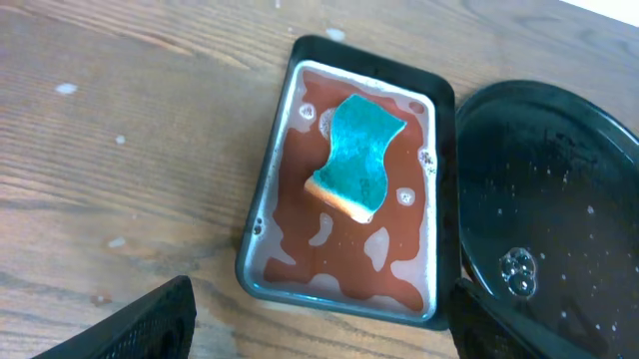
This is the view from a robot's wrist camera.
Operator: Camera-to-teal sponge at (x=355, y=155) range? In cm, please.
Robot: approximately 30.5 centimeters
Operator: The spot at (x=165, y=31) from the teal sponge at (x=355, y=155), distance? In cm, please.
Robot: approximately 24.6 centimeters
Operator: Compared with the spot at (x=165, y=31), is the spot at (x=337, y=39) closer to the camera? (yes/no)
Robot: no
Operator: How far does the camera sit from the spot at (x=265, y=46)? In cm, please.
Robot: approximately 37.2 centimeters
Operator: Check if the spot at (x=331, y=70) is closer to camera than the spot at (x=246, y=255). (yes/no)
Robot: no
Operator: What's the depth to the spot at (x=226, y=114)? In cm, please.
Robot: approximately 32.4 centimeters
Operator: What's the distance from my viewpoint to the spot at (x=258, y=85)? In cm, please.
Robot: approximately 34.8 centimeters
